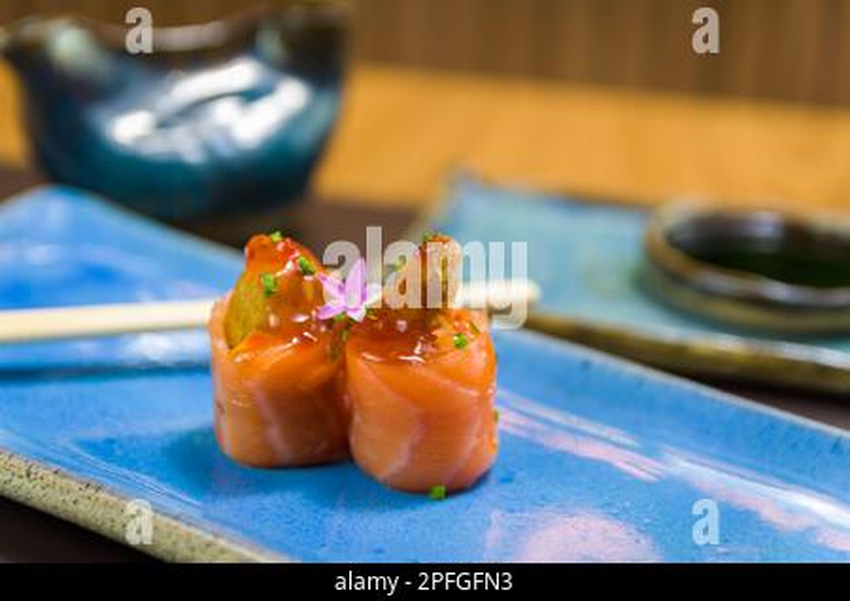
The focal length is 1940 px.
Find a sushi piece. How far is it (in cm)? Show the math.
Location: (424, 382)
Endpoints: (422, 492), (429, 239)
Apparent span = sqrt((429 - 422)^2 + (492 - 239)^2) = 253 px
True span: about 5.4 cm
Depth = focal length * true span / apparent span = 1940 * 5.4 / 253 = 41.4 cm
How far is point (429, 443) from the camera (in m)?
0.414
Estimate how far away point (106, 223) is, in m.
0.543
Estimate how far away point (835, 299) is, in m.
0.522
